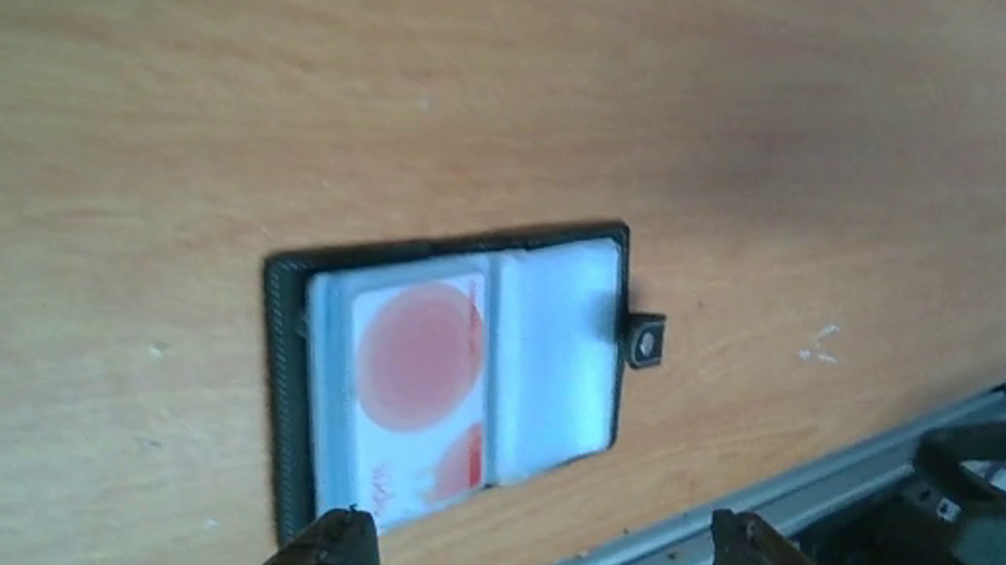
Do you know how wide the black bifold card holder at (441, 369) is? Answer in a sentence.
The physical width of the black bifold card holder at (441, 369) comes out to 97 mm.
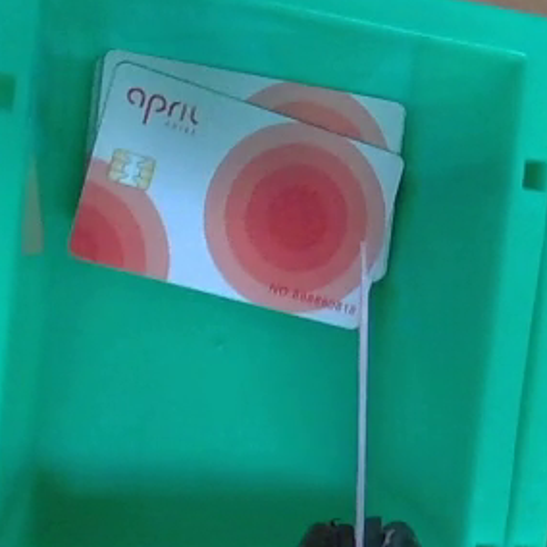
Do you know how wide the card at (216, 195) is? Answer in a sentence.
The physical width of the card at (216, 195) comes out to 54 mm.
